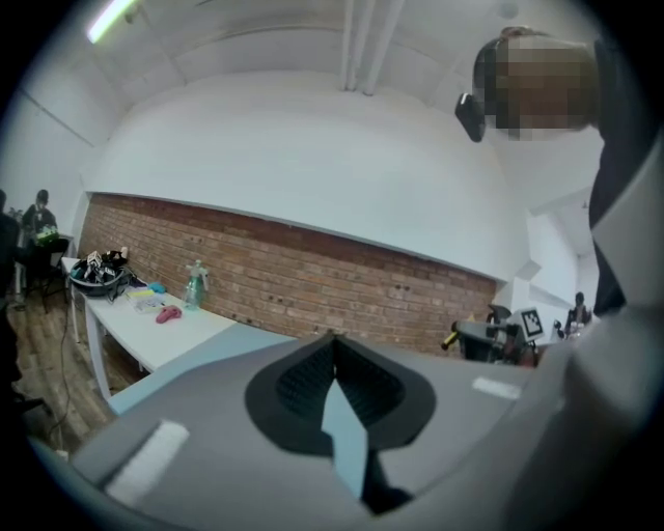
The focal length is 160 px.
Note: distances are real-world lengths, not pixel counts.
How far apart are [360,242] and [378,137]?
2.507 ft

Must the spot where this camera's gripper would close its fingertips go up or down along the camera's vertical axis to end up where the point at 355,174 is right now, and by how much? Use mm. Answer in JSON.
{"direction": "up", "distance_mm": 584}

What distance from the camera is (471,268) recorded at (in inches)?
36.26

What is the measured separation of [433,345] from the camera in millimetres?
992

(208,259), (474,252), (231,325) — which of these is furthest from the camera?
(474,252)

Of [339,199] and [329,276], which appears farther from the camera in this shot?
[329,276]

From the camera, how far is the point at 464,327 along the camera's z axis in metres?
0.232

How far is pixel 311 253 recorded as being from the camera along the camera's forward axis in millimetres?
929

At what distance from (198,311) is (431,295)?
5.070 ft

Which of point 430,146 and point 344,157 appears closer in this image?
point 344,157

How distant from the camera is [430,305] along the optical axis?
3.305 feet

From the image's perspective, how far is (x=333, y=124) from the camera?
867 millimetres

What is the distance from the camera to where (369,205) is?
2.788 feet

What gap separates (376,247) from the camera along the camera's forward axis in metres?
0.981

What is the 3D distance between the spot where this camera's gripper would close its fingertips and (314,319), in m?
0.852

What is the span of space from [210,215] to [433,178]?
1.555 metres

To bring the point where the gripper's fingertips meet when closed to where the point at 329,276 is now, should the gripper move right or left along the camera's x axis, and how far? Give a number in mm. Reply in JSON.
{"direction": "left", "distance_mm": 38}

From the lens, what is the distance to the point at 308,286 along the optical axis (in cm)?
91.3

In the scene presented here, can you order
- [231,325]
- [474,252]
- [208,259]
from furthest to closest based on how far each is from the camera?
[474,252] > [208,259] > [231,325]

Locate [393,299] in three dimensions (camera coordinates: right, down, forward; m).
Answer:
(0.387, 0.231, 0.974)

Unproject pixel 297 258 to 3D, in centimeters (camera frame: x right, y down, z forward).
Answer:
(-22.1, -3.1, 91.7)

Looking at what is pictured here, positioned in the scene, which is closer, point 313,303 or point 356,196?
point 356,196

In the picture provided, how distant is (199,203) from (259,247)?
474 millimetres

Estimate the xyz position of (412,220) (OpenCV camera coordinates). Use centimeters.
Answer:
(47.3, -26.5, 87.7)

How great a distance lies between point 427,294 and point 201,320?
1433mm

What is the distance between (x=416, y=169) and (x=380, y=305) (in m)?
0.959

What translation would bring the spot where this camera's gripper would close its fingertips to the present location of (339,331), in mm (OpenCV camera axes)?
(25, 361, 806)
